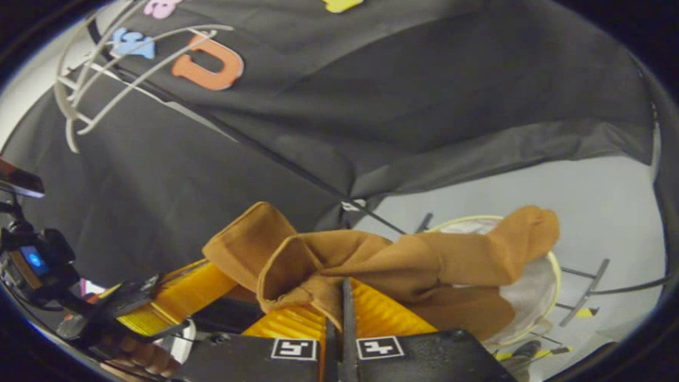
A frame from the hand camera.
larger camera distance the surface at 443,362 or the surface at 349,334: The surface at 349,334.
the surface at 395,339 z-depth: 72 millimeters.
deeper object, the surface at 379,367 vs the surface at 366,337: The surface at 366,337.
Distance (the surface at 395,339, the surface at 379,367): 17 millimeters.
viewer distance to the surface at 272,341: 70 millimeters.
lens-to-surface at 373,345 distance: 70 millimeters.
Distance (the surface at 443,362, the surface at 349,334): 40 millimeters.
